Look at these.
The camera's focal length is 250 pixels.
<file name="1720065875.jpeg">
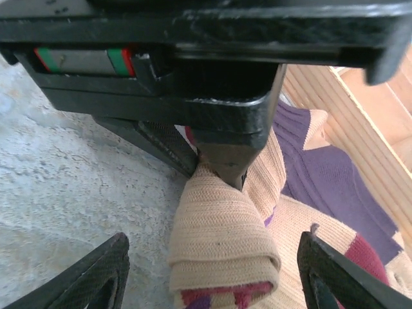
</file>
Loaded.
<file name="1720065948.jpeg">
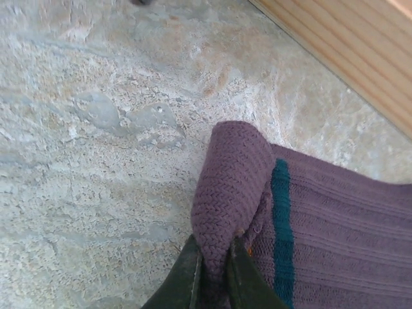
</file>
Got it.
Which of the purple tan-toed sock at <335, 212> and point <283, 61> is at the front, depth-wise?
The purple tan-toed sock at <335, 212>
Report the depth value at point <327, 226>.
115 millimetres
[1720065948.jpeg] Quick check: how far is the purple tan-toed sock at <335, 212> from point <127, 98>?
114 millimetres
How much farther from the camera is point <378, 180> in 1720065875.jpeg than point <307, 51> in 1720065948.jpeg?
51 millimetres
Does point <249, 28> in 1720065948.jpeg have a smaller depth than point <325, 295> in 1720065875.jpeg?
No
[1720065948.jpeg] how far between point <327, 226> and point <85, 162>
110 millimetres
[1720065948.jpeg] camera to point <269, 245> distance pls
103 millimetres
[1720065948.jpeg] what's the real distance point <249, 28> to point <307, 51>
45 millimetres
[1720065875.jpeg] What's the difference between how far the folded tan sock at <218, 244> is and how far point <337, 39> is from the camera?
59 millimetres
